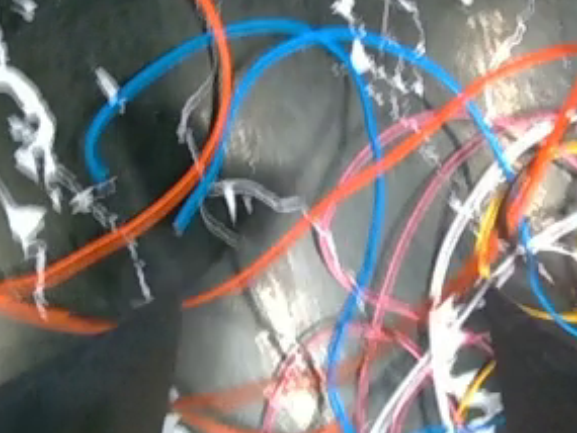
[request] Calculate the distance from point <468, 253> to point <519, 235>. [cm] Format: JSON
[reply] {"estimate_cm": 1.8}
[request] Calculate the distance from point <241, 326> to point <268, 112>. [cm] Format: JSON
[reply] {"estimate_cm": 6.0}
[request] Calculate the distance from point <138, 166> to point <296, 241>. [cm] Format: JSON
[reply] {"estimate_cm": 4.8}
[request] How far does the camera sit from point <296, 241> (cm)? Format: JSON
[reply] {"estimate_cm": 22.2}
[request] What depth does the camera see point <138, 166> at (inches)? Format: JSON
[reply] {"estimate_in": 8.2}
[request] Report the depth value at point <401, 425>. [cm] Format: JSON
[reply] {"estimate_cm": 23.9}
